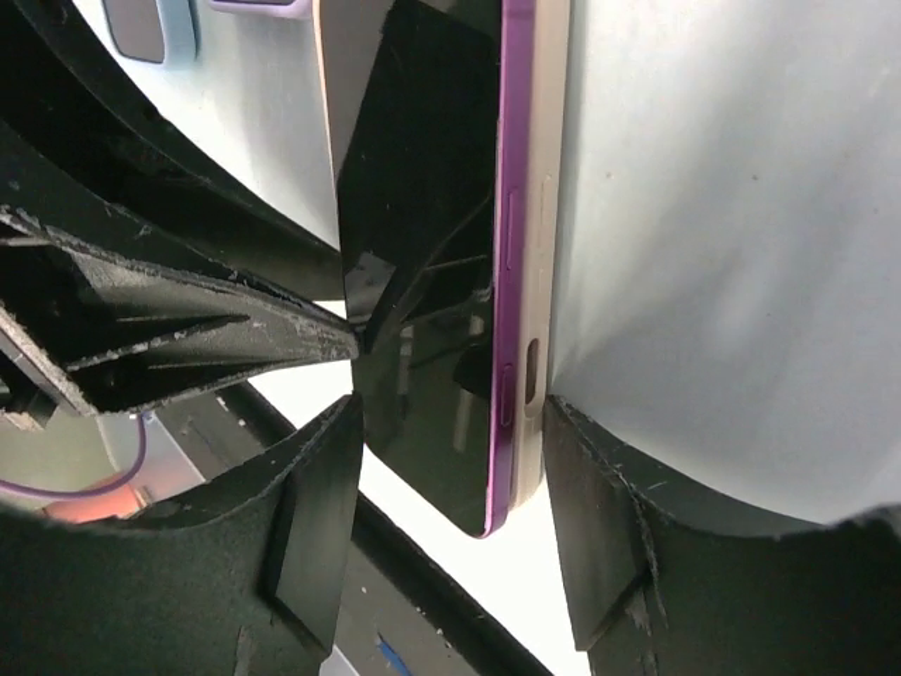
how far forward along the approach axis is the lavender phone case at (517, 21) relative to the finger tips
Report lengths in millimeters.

30

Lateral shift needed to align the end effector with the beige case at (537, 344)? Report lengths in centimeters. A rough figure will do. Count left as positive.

-2

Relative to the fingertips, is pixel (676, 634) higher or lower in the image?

lower

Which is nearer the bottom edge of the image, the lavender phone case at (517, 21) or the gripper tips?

the gripper tips

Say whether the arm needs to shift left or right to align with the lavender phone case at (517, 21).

right

